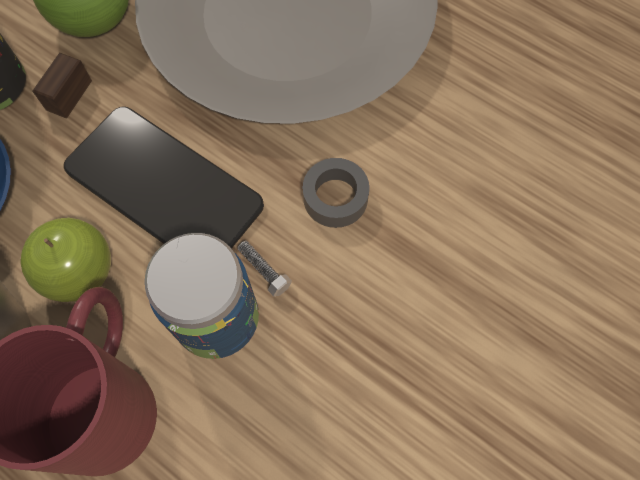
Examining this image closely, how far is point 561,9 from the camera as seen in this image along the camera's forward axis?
0.57m

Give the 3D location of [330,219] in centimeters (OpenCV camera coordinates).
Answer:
(0.8, -1.5, 48.2)

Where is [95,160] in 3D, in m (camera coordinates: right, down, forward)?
(-0.178, -0.063, 0.510)

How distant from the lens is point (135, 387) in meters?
0.40

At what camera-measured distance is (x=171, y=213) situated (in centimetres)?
49.2

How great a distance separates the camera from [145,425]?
0.42 metres

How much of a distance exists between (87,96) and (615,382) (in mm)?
469

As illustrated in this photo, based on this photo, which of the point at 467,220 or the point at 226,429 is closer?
the point at 226,429

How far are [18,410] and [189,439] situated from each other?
0.11 meters

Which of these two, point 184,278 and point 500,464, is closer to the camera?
point 184,278

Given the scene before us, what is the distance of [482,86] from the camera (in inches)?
21.40

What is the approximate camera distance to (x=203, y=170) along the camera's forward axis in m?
0.51

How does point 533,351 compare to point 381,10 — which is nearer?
point 533,351

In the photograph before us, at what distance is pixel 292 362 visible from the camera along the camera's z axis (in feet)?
1.50

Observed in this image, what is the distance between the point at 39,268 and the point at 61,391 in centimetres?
8.8

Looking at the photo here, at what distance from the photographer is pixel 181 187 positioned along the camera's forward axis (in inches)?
19.70

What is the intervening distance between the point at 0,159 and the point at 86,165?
0.06 m
